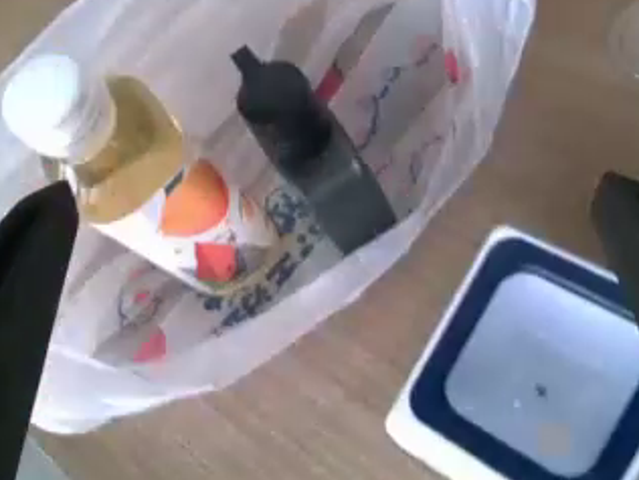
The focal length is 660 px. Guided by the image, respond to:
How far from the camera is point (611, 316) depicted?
272 millimetres

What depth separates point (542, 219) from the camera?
0.36 meters

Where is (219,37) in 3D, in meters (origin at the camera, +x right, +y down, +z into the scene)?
(-0.060, -0.123, 0.394)

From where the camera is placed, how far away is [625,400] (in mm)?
262

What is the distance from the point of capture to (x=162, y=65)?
1.213 ft

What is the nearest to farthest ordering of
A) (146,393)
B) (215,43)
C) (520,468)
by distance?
(520,468) → (146,393) → (215,43)

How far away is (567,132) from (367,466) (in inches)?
8.46

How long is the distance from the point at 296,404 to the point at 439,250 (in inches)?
4.62

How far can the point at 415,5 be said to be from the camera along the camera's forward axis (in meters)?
0.42

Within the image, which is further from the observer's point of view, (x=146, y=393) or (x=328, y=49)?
(x=328, y=49)

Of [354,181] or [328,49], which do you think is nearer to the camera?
[354,181]

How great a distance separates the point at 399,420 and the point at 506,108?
20.3cm

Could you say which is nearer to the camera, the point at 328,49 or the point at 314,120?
the point at 314,120

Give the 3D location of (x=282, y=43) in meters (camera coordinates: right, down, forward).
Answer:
(-0.024, -0.128, 0.427)

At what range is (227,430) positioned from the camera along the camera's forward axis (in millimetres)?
371

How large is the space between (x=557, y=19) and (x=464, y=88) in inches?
3.57

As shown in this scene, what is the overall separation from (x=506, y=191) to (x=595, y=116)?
65mm

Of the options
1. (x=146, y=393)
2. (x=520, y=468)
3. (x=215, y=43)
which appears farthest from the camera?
(x=215, y=43)

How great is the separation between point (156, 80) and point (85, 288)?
0.455 ft

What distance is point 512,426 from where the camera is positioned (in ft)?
0.90

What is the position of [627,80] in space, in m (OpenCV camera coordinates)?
(0.175, -0.091, 0.381)

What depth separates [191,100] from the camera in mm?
402

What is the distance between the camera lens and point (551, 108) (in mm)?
388
